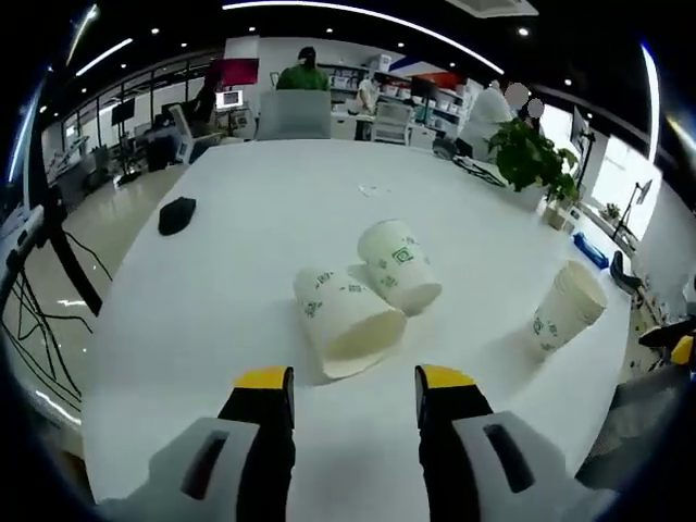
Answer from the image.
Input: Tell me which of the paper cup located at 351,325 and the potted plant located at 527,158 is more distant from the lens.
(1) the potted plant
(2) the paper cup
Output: 1
